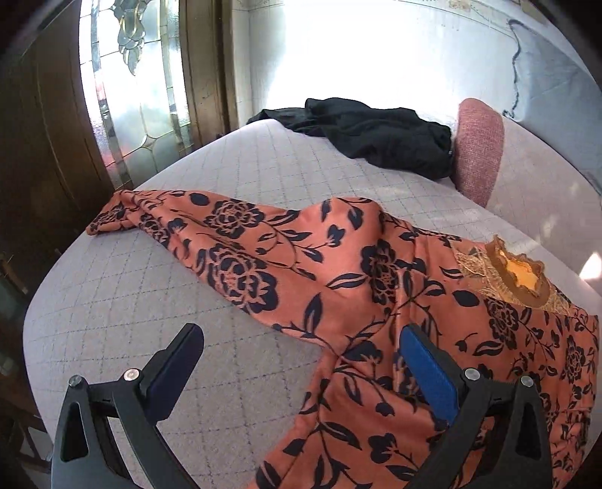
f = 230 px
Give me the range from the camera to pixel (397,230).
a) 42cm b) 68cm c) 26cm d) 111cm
c) 26cm
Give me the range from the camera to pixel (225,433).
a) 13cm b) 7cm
a) 13cm
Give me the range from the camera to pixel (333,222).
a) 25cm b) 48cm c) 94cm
a) 25cm
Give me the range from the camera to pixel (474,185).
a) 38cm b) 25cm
a) 38cm
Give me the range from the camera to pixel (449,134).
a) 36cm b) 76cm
a) 36cm
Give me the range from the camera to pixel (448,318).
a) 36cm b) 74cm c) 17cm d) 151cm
c) 17cm
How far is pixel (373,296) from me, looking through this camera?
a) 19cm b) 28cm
a) 19cm
